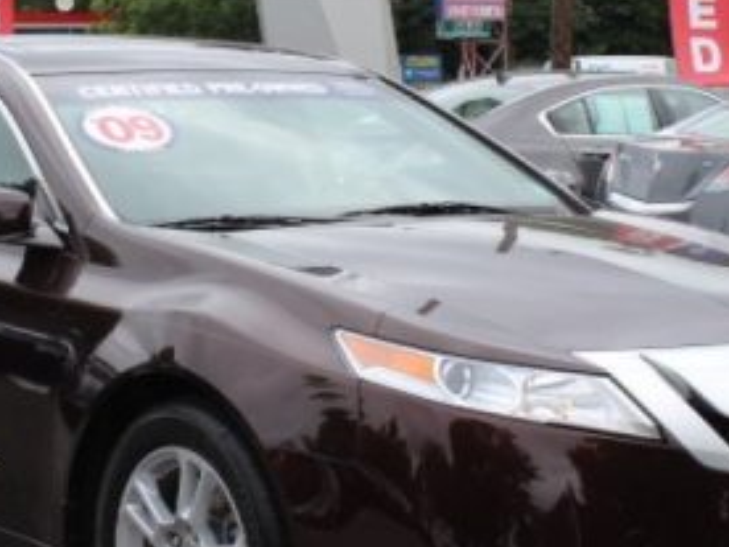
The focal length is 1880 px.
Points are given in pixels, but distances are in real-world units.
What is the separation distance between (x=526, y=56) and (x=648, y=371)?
50703mm

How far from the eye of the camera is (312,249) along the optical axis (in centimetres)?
448

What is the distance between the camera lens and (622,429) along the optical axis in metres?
3.81

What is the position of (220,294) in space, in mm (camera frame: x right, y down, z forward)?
(-328, 48, 4275)

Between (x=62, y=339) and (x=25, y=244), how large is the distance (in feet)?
1.09

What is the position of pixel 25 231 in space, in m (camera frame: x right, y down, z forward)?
(-0.86, -0.11, 4.73)

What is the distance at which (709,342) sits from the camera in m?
4.00

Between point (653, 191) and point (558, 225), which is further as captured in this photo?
point (653, 191)

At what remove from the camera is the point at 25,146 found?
502 centimetres

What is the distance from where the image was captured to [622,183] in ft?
37.7

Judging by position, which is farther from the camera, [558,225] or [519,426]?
[558,225]

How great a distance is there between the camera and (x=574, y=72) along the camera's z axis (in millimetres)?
14479

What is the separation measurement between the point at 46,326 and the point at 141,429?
464 millimetres

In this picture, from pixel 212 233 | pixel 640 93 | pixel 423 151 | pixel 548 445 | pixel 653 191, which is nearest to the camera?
pixel 548 445

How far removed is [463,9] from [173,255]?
32.4m

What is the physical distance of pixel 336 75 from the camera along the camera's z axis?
19.2 feet

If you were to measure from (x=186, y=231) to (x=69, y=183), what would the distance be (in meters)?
0.39

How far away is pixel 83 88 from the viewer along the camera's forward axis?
17.1 feet

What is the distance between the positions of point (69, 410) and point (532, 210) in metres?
1.56

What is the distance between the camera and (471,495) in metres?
3.79

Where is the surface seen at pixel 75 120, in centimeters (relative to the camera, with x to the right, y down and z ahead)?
(-78, -41, 504)

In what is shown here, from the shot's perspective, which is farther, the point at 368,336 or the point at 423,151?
the point at 423,151

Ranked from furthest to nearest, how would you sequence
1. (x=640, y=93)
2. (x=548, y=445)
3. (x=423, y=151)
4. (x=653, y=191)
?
(x=640, y=93), (x=653, y=191), (x=423, y=151), (x=548, y=445)
